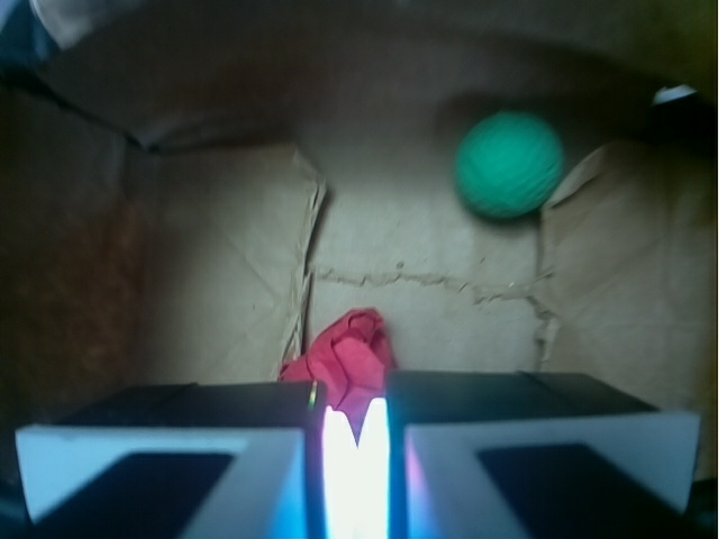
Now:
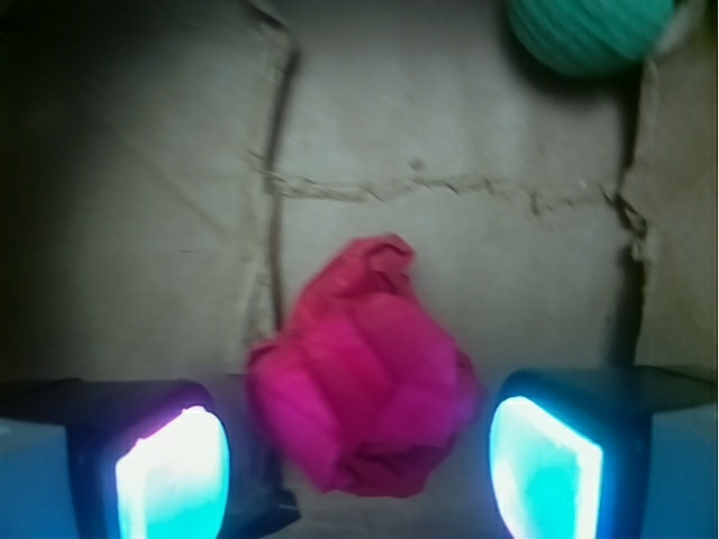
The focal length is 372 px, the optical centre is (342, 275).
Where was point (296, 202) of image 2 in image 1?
[322, 283]
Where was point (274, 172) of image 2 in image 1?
[311, 263]
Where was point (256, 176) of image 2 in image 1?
[300, 265]
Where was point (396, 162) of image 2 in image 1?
[386, 263]
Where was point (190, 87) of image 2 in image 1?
[267, 209]
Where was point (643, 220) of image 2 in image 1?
[546, 312]
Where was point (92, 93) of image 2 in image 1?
[209, 206]
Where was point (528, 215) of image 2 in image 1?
[471, 303]
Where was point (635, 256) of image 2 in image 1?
[538, 336]
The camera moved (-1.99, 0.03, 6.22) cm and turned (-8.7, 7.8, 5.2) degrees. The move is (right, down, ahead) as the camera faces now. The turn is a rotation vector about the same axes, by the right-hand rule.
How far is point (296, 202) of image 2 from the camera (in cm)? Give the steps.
In image 1: (322, 283)
Lens distortion: small
With the camera's turn undone = (322, 283) rotated by (8.7, -7.8, -5.2) degrees = (268, 230)
Shift in x = 268 - 296 = -28 px
Pixels from centre = 268 - 342 = -74 px
Depth = (focal length * move right - pixels from centre * move ahead) / shift = (372 * (-1.99) - (-74) * 6.22) / (-28) = (-740.28 - (-460.28)) / (-28) = -280 / (-28) = 10.0 cm
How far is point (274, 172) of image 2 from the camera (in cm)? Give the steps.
In image 1: (311, 263)
Lens distortion: small
With the camera's turn undone = (311, 263) rotated by (8.7, -7.8, -5.2) degrees = (254, 210)
Shift in y = 210 - 172 = 38 px
Pixels from centre = 210 - 275 = -65 px
Depth = (focal length * move down - pixels from centre * move ahead) / shift = (372 * 0.03 - (-65) * 6.22) / 38 = (11.16 - (-404.3)) / 38 = 415.46 / 38 = 10.9 cm
